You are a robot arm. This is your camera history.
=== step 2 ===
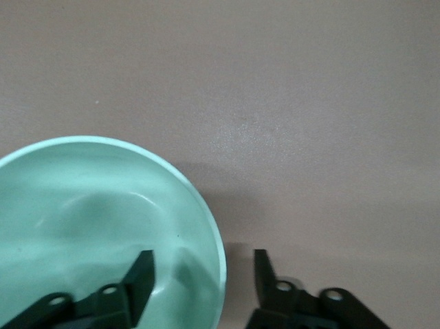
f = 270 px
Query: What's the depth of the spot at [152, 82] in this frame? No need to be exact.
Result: approximately 17 cm
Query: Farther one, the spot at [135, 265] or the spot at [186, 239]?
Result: the spot at [186, 239]
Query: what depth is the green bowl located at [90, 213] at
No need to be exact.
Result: approximately 16 cm
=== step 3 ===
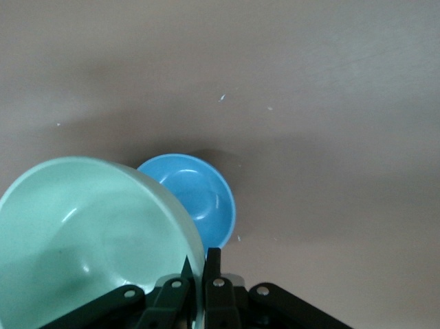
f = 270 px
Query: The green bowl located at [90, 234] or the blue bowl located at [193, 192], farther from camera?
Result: the blue bowl
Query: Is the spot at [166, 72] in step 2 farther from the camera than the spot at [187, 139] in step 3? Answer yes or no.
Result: no
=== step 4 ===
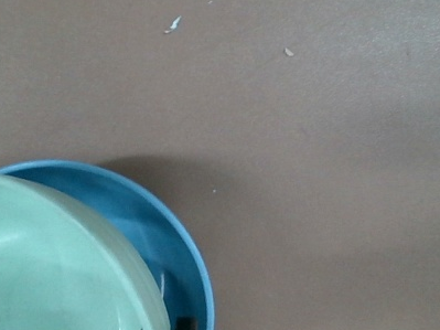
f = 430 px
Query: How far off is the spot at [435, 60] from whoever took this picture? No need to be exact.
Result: approximately 22 cm
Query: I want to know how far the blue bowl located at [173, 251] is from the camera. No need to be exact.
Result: approximately 20 cm
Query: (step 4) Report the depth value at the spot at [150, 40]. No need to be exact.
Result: approximately 21 cm
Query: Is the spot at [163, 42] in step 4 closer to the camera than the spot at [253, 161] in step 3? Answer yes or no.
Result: yes
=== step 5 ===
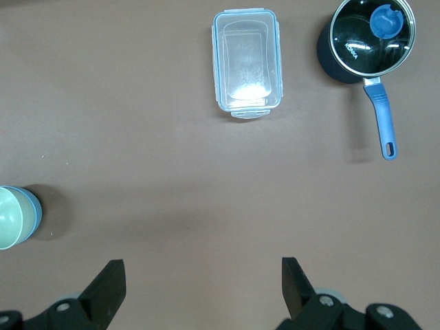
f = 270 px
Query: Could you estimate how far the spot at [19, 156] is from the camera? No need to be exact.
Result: approximately 62 cm
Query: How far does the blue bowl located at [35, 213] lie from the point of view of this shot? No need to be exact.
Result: approximately 59 cm
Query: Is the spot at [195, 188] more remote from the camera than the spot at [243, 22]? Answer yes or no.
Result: yes
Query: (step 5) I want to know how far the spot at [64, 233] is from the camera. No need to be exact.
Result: approximately 64 cm
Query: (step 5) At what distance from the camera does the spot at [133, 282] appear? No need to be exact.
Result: approximately 65 cm
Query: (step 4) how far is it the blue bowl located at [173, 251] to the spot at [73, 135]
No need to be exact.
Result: approximately 8 cm
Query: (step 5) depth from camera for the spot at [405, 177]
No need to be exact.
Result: approximately 63 cm
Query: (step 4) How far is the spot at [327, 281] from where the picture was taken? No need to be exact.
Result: approximately 23 cm
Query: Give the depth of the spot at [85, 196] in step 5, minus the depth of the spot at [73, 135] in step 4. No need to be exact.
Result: 41 cm
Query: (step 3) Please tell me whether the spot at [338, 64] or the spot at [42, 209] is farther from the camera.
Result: the spot at [338, 64]
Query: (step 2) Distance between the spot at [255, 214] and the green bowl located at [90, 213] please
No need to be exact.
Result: approximately 10 cm
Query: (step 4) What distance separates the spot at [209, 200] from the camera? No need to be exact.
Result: approximately 22 cm
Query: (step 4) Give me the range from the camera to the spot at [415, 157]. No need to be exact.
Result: approximately 22 cm
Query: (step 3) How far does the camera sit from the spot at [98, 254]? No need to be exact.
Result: approximately 18 cm
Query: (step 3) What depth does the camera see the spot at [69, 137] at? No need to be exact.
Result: approximately 36 cm
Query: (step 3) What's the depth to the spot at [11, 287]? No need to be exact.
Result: approximately 14 cm
